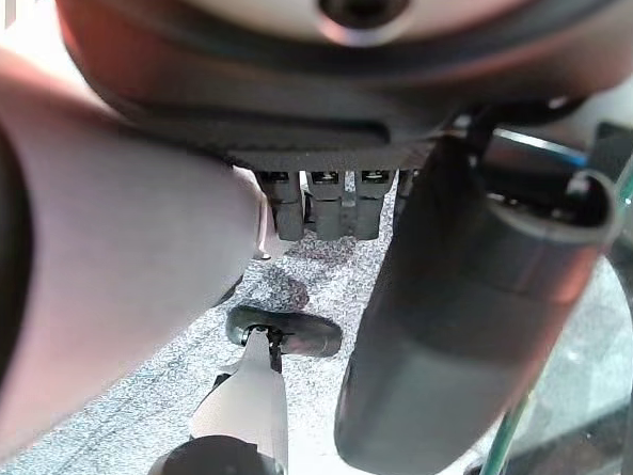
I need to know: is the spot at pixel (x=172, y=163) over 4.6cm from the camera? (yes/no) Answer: Yes
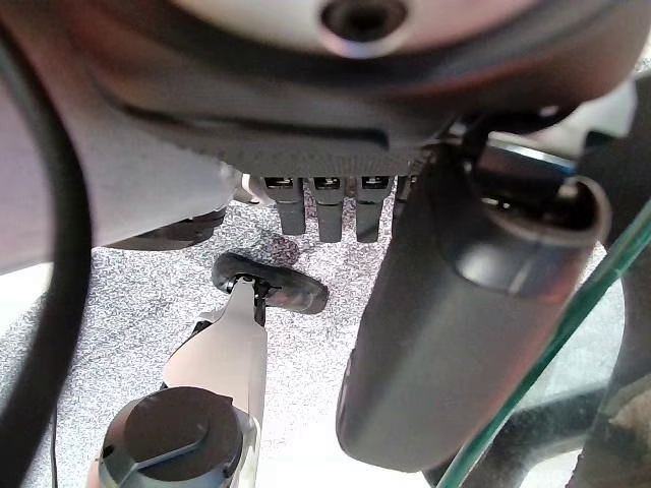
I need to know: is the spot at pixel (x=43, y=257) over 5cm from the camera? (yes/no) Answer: Yes
